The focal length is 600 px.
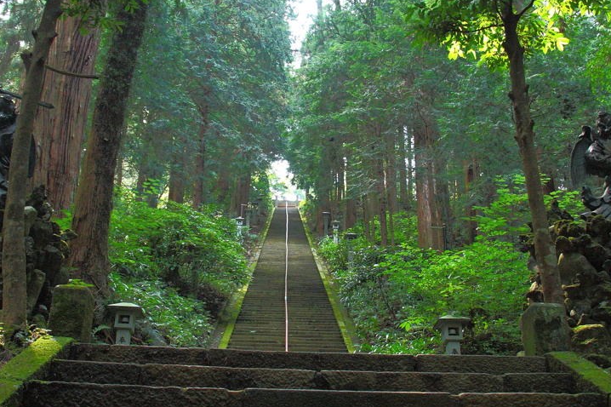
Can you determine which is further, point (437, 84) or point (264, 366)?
point (437, 84)

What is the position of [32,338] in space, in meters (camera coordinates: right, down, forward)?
(-2.39, 1.18, 5.09)

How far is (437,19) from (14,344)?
6146 mm

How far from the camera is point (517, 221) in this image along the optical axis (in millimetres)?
15648

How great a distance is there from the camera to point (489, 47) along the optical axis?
831cm

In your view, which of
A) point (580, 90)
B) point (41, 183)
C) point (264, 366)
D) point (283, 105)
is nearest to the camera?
point (264, 366)

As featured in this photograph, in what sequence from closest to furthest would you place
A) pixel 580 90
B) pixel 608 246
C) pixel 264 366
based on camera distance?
pixel 264 366, pixel 608 246, pixel 580 90

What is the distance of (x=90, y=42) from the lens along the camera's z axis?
11.7 metres

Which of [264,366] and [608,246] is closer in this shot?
[264,366]

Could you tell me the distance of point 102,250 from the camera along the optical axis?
908 centimetres

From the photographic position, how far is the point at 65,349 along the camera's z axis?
4.95 m

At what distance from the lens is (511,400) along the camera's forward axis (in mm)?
4337

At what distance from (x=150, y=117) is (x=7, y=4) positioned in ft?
19.7

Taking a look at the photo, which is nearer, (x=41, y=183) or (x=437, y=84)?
(x=41, y=183)

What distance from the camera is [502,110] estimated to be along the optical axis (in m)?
14.7

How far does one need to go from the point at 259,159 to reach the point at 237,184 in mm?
8018

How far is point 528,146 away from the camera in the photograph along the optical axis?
22.0ft

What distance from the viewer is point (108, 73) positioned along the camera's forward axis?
930cm

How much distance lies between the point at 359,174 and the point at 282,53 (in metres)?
7.70

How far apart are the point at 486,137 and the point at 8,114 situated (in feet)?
35.7

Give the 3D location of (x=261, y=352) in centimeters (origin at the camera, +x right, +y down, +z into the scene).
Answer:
(-38, 129, 506)

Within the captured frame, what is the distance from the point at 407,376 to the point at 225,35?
18.5m

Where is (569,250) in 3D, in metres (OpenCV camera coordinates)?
(3.43, 0.62, 7.84)
